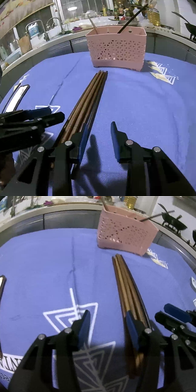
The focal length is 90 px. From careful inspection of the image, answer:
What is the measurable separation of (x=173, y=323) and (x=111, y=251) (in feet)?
0.718

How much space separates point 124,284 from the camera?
0.543 feet

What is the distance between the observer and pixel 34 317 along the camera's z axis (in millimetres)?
111

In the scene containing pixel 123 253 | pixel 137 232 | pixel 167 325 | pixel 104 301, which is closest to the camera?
pixel 167 325

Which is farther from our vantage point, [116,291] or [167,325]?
[116,291]

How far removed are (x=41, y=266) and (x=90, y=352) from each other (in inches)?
7.06

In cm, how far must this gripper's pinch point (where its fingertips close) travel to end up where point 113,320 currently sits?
1.2

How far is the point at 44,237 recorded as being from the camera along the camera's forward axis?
240 mm

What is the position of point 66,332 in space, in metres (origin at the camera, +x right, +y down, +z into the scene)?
(-0.029, 0.035, 0.076)

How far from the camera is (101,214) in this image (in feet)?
0.598

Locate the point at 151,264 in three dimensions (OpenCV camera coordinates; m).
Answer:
(0.161, -0.090, 0.240)

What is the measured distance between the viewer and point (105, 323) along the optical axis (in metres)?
0.129

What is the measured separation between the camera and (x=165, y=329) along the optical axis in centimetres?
13.2

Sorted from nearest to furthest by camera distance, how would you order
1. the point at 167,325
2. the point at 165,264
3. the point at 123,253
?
the point at 167,325, the point at 123,253, the point at 165,264

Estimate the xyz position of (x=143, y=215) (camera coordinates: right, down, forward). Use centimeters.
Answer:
(44.1, -81.7, 61.9)

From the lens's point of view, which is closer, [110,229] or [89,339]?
[89,339]

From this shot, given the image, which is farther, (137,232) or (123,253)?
(123,253)

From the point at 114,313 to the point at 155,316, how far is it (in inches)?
2.59

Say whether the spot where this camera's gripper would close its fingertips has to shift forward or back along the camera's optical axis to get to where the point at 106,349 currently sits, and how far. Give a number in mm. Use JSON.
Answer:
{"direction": "back", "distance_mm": 21}

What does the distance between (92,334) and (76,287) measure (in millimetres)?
77

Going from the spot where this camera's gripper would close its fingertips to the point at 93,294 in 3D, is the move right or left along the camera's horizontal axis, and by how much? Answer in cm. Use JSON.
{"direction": "left", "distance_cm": 2.0}

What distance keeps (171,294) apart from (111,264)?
174 mm

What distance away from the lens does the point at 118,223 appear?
171mm

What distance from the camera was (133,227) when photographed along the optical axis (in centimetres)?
17.7

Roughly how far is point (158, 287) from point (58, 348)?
0.226 meters

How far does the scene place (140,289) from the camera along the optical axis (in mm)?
173

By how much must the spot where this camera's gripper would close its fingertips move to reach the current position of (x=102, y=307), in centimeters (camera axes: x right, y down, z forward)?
(-0.6, -1.1, 1.0)
